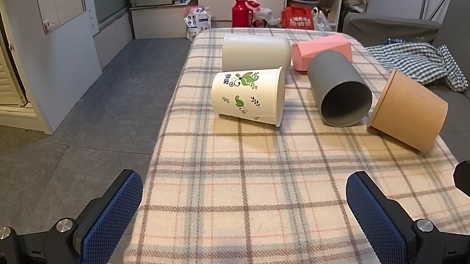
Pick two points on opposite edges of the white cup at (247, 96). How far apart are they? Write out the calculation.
Actual span ~ 5.7 cm
Edge pixels: (246, 118), (249, 70)
Span in the image = sqrt((249 - 246)**2 + (118 - 70)**2) = 48 px
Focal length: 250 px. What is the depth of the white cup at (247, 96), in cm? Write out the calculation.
Depth = focal length * actual span / span in the image = 250 * 5.7 / 48 = 29.7 cm
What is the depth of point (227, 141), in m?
0.29
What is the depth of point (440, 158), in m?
0.26
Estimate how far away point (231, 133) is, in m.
0.30
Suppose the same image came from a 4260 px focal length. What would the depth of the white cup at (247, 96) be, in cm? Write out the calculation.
Depth = focal length * actual span / span in the image = 4260 * 5.7 / 48 = 505.9 cm
